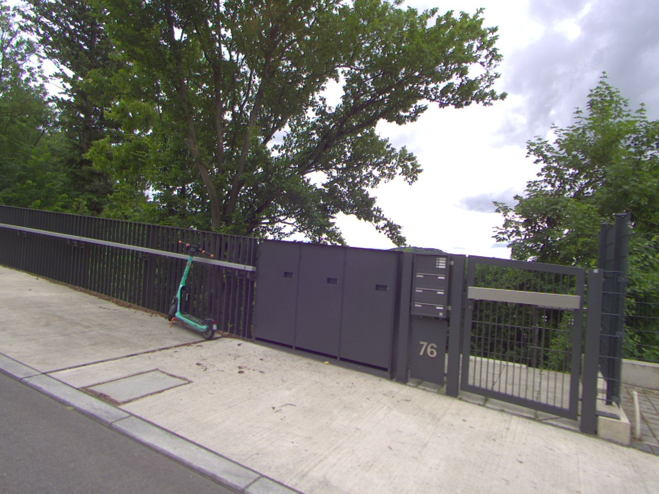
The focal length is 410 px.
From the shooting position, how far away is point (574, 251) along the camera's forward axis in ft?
26.4

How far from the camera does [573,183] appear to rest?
9.46 m

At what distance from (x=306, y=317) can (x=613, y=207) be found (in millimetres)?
6693

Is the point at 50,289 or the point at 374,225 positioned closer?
the point at 50,289

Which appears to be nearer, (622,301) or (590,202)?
(622,301)

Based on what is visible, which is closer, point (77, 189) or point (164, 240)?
point (164, 240)

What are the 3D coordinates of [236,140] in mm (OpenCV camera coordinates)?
(-1676, -1848, 7505)

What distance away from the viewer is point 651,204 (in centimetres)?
809

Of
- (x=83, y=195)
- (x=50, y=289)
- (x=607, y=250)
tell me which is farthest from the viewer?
(x=83, y=195)

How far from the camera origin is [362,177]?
10.9m

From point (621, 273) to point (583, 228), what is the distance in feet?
12.2

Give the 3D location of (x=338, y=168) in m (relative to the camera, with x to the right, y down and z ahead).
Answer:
(0.20, -1.59, 8.66)

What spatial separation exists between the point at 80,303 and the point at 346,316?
15.6 feet

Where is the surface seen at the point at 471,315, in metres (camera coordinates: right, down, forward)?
(1.57, 0.73, 4.43)

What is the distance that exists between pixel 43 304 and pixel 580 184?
11.1 meters

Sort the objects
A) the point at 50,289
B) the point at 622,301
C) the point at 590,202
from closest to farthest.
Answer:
the point at 622,301 < the point at 50,289 < the point at 590,202

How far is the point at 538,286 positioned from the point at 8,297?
9.93 metres

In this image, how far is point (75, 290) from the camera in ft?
25.5

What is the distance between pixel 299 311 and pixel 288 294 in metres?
0.27

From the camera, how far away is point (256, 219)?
7.68 meters

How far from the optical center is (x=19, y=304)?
635 cm

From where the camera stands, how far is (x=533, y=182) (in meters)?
9.87

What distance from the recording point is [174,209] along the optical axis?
30.2 feet
